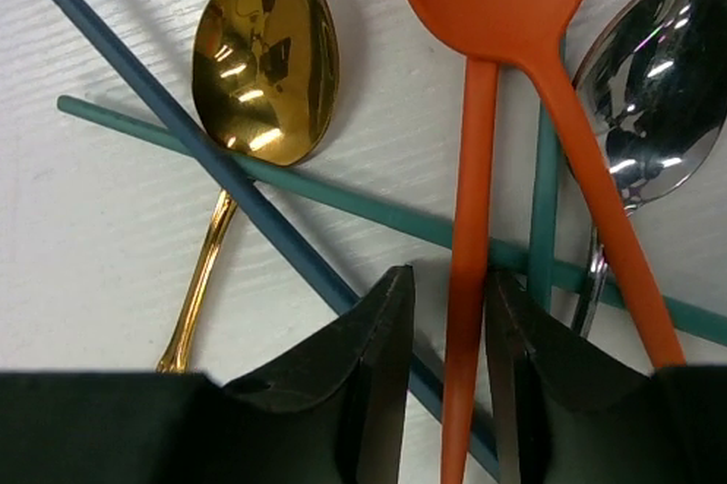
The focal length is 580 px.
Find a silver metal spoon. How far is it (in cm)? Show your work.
Position in the image: (654, 79)
Endpoints: (634, 0), (703, 161)
Apparent size = √((703 − 634)² + (161 − 0)²) = 175 px
Actual size ≈ 3.8 cm
Depth = focal length × actual size ÷ apparent size = 580 × 3.8 ÷ 175 = 12.6 cm
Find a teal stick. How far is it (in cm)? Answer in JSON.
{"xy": [710, 326], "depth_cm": 14.7}
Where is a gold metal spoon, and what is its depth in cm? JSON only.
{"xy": [265, 57], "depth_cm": 12.5}
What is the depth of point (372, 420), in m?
0.086
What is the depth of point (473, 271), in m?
0.137
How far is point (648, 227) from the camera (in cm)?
14.7
